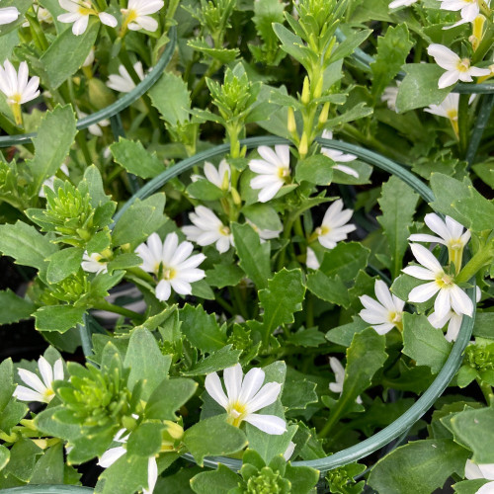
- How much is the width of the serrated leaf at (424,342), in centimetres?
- About 1.8 centimetres, judging by the image.
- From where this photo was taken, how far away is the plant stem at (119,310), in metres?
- Somewhere near 0.421 metres.
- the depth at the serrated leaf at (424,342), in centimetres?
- Close to 37.5 centimetres.
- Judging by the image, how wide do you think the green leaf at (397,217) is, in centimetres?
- Roughly 1.7 centimetres.
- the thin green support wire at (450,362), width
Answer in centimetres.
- Maybe 13.4 centimetres.
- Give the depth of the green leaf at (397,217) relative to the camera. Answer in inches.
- About 17.5 inches.
